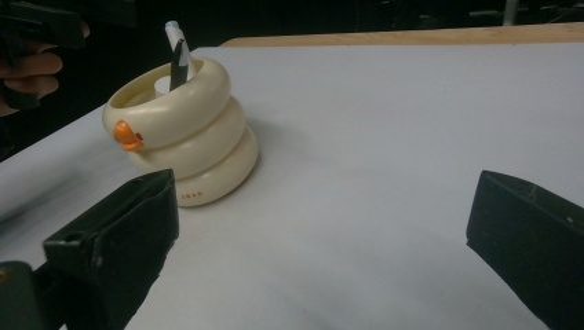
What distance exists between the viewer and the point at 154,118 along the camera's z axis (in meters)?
0.198

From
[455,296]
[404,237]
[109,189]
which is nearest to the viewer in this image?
[455,296]

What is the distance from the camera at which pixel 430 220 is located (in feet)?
0.612

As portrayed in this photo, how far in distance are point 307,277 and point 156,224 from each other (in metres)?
0.129

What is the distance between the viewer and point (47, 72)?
0.272 metres

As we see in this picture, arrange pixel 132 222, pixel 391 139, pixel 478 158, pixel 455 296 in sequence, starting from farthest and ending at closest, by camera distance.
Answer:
pixel 391 139
pixel 478 158
pixel 455 296
pixel 132 222

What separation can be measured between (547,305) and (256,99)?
1.176 feet

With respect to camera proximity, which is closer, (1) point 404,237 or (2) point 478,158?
(1) point 404,237

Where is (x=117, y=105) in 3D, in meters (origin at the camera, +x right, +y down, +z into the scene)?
(-0.139, -0.048, 0.238)

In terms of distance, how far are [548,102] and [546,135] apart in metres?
0.042

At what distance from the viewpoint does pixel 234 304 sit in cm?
18.1

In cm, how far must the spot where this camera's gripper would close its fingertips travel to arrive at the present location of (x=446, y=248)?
10.7

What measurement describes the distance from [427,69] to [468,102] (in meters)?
0.080

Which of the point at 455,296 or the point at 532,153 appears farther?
the point at 532,153

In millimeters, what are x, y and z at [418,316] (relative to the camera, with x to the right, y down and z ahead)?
(63, 76, 148)

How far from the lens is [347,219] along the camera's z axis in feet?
0.673

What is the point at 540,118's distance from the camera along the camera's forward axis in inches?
8.81

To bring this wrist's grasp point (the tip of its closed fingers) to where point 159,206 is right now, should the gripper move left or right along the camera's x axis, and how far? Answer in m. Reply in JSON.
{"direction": "left", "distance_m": 0.041}

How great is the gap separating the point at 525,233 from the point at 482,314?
9.4 centimetres

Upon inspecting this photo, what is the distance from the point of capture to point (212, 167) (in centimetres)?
23.4

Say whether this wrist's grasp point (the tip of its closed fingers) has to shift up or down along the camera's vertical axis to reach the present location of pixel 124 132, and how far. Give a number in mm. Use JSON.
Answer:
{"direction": "up", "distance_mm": 28}

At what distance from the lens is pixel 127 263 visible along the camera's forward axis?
6.3cm

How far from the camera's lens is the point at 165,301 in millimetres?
197

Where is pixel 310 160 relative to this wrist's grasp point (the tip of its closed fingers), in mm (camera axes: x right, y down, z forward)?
(8, -10, 153)

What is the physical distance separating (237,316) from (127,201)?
13.6 centimetres

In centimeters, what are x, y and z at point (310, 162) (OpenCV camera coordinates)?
(1.6, -0.1, 26.2)

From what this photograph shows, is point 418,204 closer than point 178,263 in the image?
Yes
